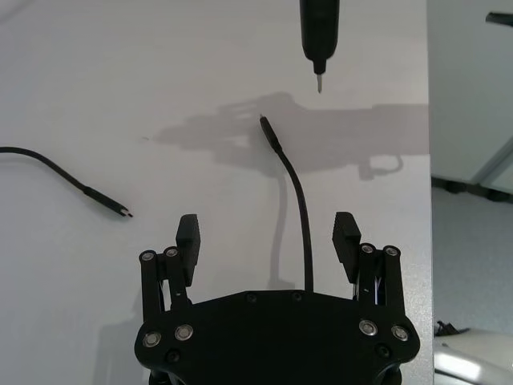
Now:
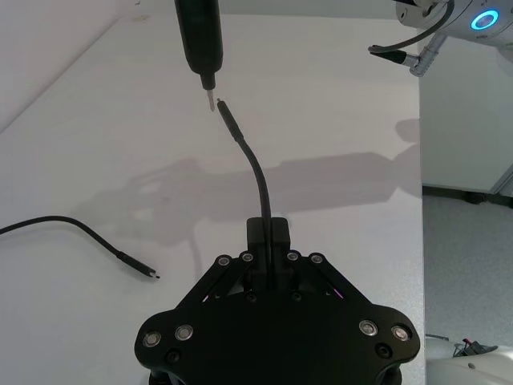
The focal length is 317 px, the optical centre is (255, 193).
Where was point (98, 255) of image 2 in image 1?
[61, 191]
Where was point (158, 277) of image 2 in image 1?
[131, 216]
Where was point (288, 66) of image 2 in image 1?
[287, 15]
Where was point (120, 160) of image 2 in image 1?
[94, 93]
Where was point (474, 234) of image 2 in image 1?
[453, 223]
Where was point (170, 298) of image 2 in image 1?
[145, 243]
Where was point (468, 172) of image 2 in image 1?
[452, 160]
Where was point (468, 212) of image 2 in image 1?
[448, 201]
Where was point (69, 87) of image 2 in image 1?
[38, 17]
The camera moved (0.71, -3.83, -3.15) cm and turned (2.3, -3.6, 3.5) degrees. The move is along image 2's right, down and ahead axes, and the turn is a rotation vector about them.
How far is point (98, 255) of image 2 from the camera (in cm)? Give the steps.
In image 1: (61, 191)
Lens distortion: small
Without the rotation = (61, 191) rotated by (-2.3, 3.6, -3.5) degrees = (88, 214)
Disparity in y = 214 - 255 = -41 px
Pixels from centre = 214 - 193 = 21 px
Depth = (focal length * move down - pixels from centre * move ahead) / disparity = (317 * (-3.83) - 21 * (-3.15)) / (-41) = (-1214.11 - (-66.15)) / (-41) = -1147.96 / (-41) = 28.0 cm
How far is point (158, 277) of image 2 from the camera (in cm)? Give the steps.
In image 1: (131, 216)
Lens distortion: small
Without the rotation = (131, 216) rotated by (-2.3, 3.6, -3.5) degrees = (155, 235)
Disparity in y = 235 - 277 = -42 px
Pixels from centre = 235 - 193 = 42 px
Depth = (focal length * move down - pixels from centre * move ahead) / disparity = (317 * (-3.83) - 42 * (-3.15)) / (-42) = (-1214.11 - (-132.3)) / (-42) = -1081.81 / (-42) = 25.8 cm
